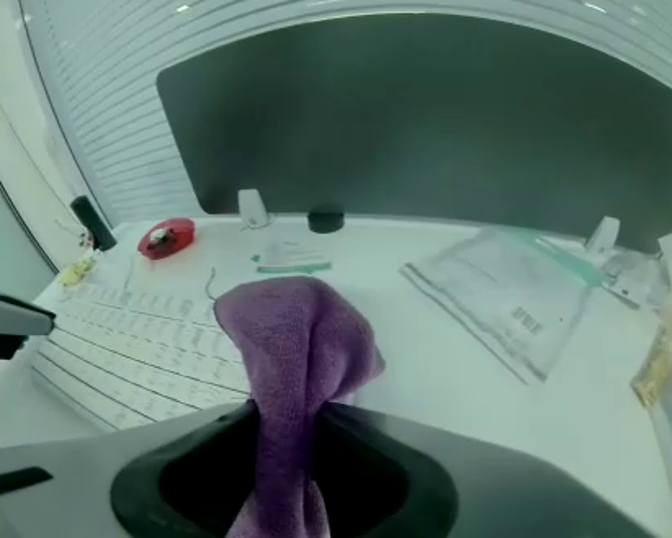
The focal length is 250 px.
Q: Is the spot at (x=347, y=272) out past 20 centimeters from the camera? (Y/N)
A: Y.
Q: From where this photo was taken, how far away is the cloth at (x=296, y=354)? No need to be exact.
A: Around 10 centimeters.
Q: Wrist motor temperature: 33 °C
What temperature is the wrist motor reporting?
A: The wrist motor is reporting 33 °C.
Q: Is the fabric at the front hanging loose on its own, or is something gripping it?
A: Gripped between the jaws
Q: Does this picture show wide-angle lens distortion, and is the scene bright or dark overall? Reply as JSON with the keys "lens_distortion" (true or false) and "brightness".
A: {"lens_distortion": true, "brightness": "bright"}
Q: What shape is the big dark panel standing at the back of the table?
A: It is a wide rectangle with rounded corners, and its top edge looks curved in this view.
